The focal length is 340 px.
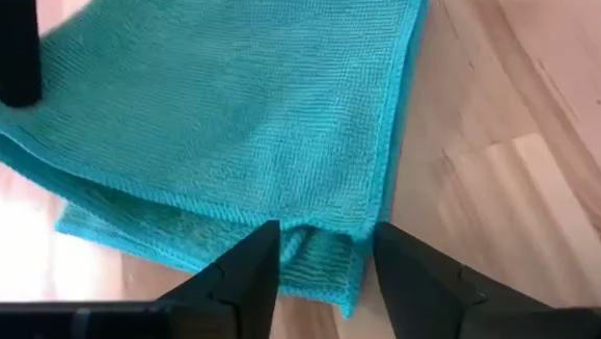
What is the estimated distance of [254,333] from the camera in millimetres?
67

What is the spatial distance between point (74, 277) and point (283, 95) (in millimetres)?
124

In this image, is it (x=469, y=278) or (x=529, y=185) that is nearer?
(x=469, y=278)

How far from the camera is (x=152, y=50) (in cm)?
14.0

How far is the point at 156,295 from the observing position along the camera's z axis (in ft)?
0.443

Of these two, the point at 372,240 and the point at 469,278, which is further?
the point at 372,240

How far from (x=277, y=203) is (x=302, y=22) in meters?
0.080

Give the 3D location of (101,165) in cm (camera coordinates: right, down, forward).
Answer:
(-7.1, -0.1, 11.9)

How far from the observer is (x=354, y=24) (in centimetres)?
14.1

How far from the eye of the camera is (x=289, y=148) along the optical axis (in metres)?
0.126

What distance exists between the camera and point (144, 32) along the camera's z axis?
142mm

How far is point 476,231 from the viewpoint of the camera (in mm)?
111

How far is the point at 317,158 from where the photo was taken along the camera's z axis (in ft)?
0.401

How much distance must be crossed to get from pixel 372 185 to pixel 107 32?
121 mm

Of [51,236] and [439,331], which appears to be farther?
[51,236]

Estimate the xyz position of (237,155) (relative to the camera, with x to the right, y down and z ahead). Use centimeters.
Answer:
(-2.4, -0.5, 12.7)

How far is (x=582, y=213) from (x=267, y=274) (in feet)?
0.334

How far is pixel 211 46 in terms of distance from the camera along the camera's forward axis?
0.472 feet

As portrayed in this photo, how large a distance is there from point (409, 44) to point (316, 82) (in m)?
0.040

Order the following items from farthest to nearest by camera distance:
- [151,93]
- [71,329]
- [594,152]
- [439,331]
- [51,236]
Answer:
[51,236], [151,93], [594,152], [439,331], [71,329]

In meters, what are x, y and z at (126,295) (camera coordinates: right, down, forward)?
(-0.073, 0.053, 0.139)

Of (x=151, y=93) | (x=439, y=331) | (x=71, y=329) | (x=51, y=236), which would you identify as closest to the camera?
(x=71, y=329)

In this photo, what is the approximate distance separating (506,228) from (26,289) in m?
0.204
